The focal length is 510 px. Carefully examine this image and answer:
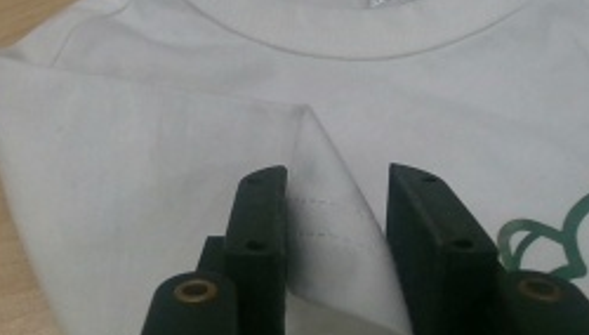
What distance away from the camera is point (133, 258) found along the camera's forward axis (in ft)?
0.368

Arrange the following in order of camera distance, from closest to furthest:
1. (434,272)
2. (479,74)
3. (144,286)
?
(434,272) < (144,286) < (479,74)

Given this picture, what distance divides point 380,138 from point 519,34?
6.2cm

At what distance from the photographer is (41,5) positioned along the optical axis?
160 millimetres

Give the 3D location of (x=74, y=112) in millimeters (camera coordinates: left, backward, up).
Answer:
(55, -126, 14)

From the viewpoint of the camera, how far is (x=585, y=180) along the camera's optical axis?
0.149 meters

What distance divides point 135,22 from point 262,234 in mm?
109

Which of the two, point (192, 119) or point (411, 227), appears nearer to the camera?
point (411, 227)

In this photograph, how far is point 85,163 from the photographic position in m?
0.121

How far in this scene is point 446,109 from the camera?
0.155 metres

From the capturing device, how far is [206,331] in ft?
0.203

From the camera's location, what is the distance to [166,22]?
0.526ft

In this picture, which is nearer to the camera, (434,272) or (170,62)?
(434,272)

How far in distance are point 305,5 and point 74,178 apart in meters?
0.091

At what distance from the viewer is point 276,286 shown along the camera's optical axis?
0.242 feet

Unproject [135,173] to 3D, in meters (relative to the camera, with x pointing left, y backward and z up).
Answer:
(0.038, -0.120, -0.001)

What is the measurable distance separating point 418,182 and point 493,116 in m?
0.075
